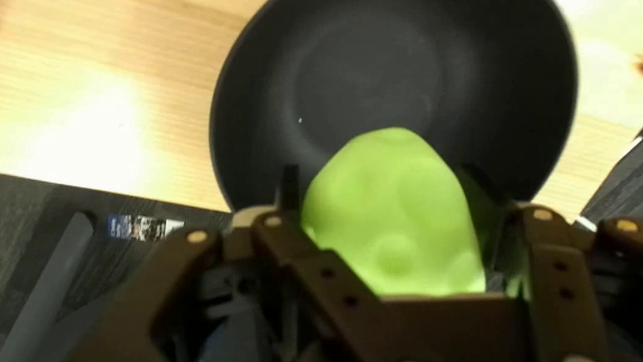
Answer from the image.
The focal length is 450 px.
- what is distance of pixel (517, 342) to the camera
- 8.3 centimetres
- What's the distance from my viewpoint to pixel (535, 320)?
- 8.0 centimetres
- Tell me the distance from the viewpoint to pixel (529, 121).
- 22.9 centimetres
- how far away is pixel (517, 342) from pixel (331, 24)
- 19.2 centimetres
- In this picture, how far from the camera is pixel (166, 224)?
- 130.8 centimetres
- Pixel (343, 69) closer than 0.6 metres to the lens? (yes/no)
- Yes
